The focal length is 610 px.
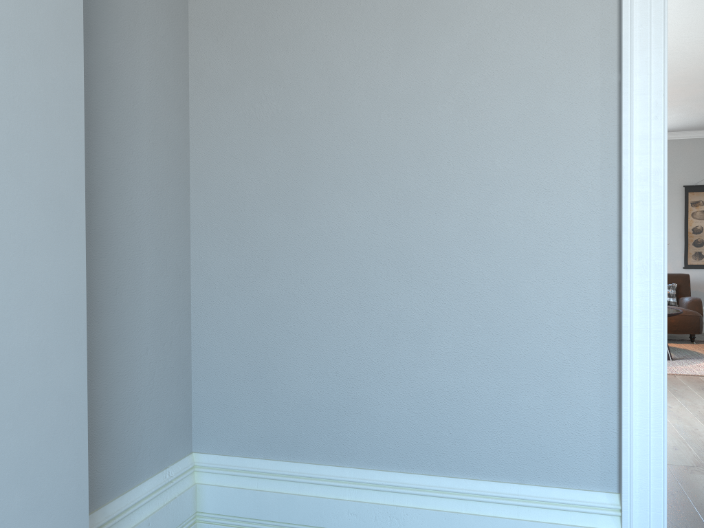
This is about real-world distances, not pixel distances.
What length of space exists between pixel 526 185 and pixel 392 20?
2.43ft

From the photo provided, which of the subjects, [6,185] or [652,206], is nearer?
[6,185]

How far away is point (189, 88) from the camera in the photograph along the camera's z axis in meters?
2.34

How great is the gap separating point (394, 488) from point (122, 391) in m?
0.97

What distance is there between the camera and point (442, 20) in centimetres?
207

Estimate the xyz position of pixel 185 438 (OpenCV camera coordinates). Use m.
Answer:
(-0.63, 0.68, 2.32)

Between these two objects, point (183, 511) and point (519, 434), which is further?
point (183, 511)

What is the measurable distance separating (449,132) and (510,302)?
608 millimetres

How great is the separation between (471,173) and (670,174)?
297 inches

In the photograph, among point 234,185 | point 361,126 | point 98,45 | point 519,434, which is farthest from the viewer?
point 234,185

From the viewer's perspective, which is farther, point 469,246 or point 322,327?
point 322,327

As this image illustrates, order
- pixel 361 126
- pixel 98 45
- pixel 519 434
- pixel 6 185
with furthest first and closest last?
pixel 361 126, pixel 519 434, pixel 98 45, pixel 6 185

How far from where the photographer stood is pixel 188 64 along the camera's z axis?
233 cm

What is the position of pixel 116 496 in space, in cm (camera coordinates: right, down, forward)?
(-74, 75, 192)

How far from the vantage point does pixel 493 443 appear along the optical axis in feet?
6.70

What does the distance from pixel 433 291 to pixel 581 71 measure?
856 millimetres

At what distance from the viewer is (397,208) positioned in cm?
212

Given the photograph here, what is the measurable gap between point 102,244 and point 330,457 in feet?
3.54

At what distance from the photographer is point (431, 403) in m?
2.10

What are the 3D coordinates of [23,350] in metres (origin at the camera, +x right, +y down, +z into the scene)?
(-0.66, 0.18, 1.22)

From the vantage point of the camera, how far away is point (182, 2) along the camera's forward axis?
2.30 m

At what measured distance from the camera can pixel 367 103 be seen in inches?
84.5

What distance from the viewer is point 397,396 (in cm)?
213
